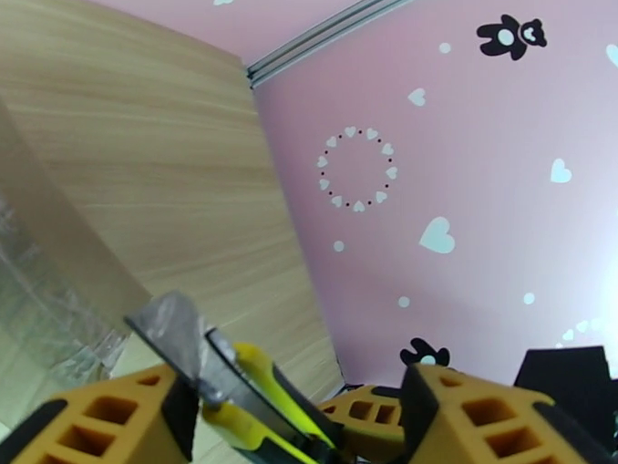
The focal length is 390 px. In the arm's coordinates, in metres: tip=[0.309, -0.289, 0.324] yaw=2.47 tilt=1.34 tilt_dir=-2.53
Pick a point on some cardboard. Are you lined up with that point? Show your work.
Cardboard: at (31, 297)
Going straight down, the gripper lands at: (251, 389)
Offset right in the picture ≈ -0.047 m
Offset up in the picture ≈ 0.038 m
Picture right, in the arm's axes = (cos(yaw), sin(yaw)) = (cos(2.47), sin(2.47)) = (-0.783, 0.622)
Picture up, in the arm's axes = (-sin(yaw), cos(yaw)) = (-0.622, -0.783)
Move = offset right × picture right + offset up × picture up = -0.047 × (-0.783, 0.622) + 0.038 × (-0.622, -0.783) = (0.013, -0.059) m
Goal = tip + move = (0.309, -0.289) + (0.013, -0.059) = (0.322, -0.348) m
Length of the move = √(0.013² + (-0.059)²) = 0.060 m
Lined up (within 0.02 m)? 0.060 ≥ 0.02, so no
